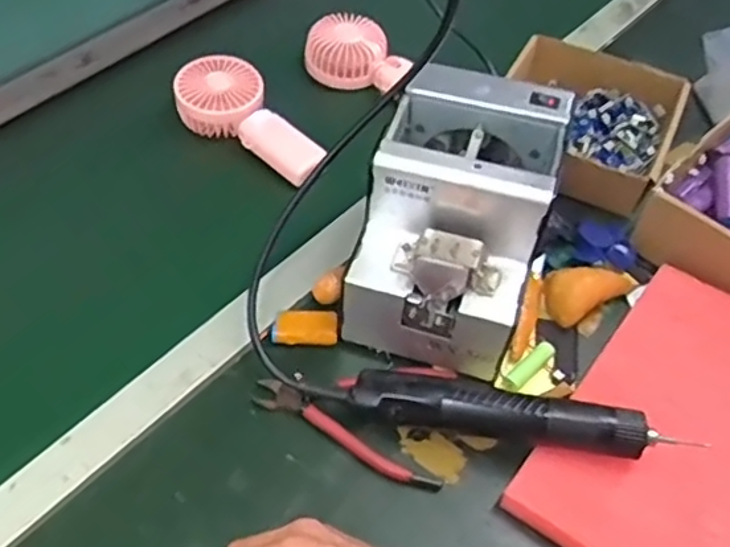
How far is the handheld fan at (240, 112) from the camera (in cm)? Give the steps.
Edge pixels: (175, 74), (325, 153)
Physical size across the line of sight ≈ 17.2 cm
Size in pixels = √((325 - 175)² + (153 - 74)²) = 170 px
Focal length ≈ 730 px
Depth = focal length × physical size / size in pixels = 730 × 17.2 / 170 = 73.9 cm
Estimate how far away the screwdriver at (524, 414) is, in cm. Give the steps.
Edge pixels: (347, 393), (701, 444)
Physical size across the line of sight ≈ 25.5 cm
Size in pixels = √((701 - 347)² + (444 - 393)²) = 358 px
Depth = focal length × physical size / size in pixels = 730 × 25.5 / 358 = 52.0 cm
